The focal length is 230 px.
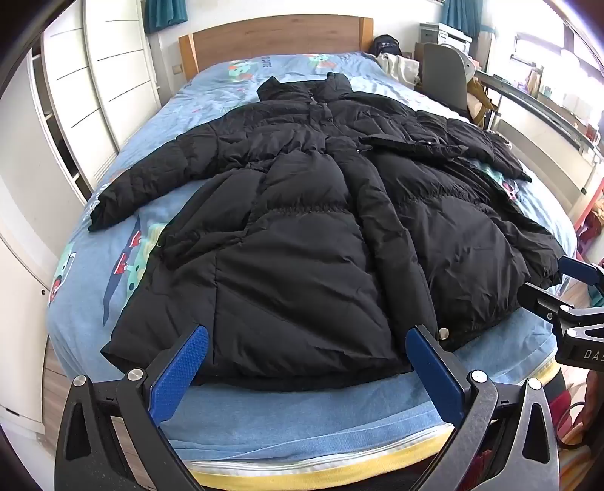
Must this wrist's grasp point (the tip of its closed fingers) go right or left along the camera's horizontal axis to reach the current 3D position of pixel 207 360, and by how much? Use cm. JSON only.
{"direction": "left", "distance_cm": 7.6}

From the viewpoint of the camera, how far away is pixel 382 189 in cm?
26.5

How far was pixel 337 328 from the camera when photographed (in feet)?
0.58

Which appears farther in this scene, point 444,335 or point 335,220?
point 335,220

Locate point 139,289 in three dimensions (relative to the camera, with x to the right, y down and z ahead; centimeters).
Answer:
(-19.2, 3.7, 21.4)

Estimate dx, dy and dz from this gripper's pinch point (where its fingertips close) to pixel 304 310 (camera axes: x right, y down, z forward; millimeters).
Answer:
(-1, 9, 57)

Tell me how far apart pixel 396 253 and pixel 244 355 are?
16.3 cm

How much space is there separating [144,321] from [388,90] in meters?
1.16

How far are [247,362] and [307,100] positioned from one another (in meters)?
0.64

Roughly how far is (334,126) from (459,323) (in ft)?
1.53

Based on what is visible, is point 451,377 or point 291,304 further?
point 291,304

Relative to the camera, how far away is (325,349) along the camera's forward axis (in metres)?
0.17

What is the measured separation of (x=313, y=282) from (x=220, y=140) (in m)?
0.39

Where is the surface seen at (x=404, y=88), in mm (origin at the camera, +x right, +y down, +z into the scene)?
(543, -931, 942)

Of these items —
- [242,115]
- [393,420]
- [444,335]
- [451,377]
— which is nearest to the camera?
[451,377]

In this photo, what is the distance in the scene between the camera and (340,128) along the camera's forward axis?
1.510 ft

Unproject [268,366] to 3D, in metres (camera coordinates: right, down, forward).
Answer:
(-0.028, 0.081, 0.158)

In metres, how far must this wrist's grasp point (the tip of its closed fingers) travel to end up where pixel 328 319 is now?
0.06

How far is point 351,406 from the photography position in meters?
0.18

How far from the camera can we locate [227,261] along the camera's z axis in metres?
0.22

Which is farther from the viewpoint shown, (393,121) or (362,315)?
(393,121)

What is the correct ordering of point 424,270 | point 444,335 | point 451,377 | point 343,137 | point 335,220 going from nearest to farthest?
point 451,377 < point 444,335 < point 424,270 < point 335,220 < point 343,137

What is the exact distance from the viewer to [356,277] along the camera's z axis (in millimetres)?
204

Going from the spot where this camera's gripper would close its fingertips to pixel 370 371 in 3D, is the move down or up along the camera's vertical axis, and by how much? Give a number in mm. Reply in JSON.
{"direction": "down", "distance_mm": 64}

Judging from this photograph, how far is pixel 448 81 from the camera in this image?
97.3 cm

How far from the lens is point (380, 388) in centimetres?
18.8

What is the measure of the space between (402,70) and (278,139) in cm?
168.0
